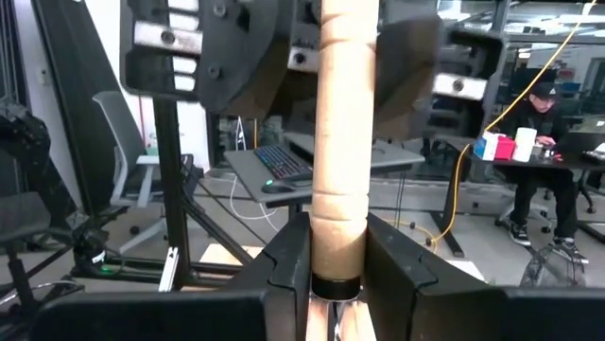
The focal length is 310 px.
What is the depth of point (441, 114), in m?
0.162
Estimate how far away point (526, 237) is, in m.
2.642
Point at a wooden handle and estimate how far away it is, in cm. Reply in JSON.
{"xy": [350, 15], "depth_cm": 8.6}
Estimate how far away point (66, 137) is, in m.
2.341
